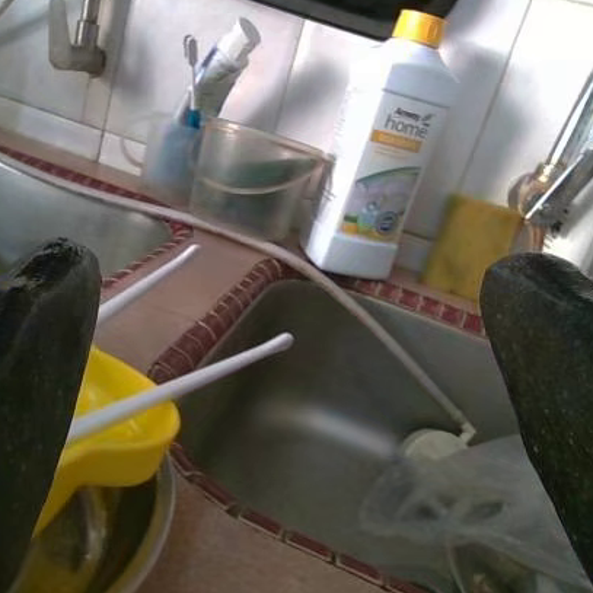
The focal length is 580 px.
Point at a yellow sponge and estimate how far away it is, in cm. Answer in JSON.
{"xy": [478, 230], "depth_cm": 53.9}
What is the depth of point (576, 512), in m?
0.076
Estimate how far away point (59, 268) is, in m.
0.084
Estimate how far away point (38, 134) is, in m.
0.693
